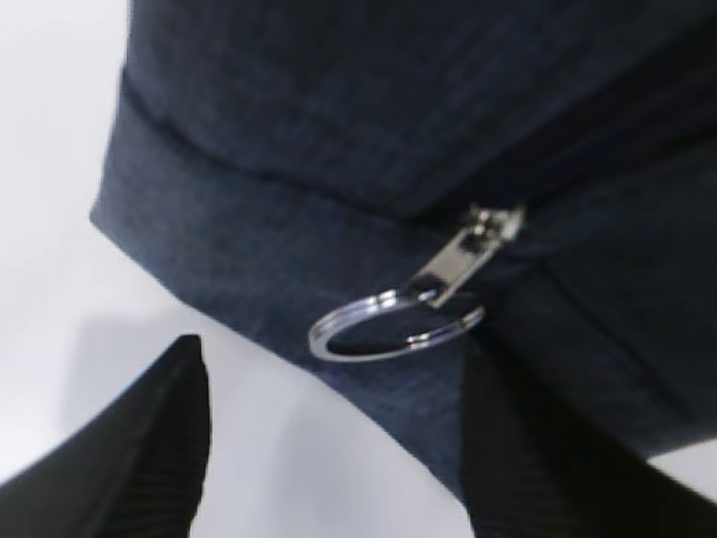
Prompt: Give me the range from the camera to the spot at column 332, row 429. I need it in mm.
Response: about 162 mm

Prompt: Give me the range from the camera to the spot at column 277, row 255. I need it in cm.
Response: about 10.3 cm

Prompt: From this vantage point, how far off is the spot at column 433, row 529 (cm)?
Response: about 16.2 cm

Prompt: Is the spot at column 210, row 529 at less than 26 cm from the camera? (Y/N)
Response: Y

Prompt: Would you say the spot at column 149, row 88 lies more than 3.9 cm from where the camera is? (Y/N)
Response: Y

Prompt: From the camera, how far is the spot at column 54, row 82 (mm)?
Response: about 165 mm

